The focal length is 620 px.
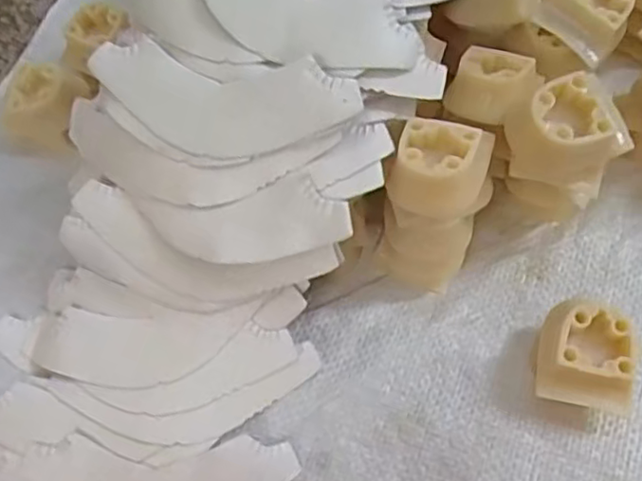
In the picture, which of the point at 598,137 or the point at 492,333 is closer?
the point at 598,137

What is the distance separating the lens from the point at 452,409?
0.872 ft

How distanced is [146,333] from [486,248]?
0.165m

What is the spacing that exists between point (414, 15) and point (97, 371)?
0.207 metres

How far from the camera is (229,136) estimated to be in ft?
0.838

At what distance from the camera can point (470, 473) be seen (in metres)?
0.253

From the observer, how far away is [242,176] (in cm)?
25.5

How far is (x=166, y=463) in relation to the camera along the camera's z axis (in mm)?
266

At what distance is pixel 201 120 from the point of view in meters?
0.256

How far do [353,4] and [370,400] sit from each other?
16.8cm

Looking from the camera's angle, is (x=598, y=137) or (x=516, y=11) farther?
(x=516, y=11)

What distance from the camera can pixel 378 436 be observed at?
0.264 meters

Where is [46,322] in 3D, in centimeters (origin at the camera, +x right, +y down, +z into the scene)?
(-12.8, 3.8, 29.7)

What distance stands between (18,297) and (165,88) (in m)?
0.132

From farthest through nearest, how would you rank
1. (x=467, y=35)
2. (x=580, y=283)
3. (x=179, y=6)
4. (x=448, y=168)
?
(x=467, y=35)
(x=580, y=283)
(x=179, y=6)
(x=448, y=168)

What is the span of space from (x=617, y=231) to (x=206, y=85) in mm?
206

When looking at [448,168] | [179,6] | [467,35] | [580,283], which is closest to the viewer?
[448,168]

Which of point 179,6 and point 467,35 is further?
point 467,35

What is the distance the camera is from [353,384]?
27.5 cm

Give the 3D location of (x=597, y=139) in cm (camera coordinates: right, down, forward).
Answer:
(10.8, -3.9, 23.6)

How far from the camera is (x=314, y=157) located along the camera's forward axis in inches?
9.76

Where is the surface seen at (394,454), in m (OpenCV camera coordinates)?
(0.031, 0.091, 0.260)

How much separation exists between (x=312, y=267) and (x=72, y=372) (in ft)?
0.392
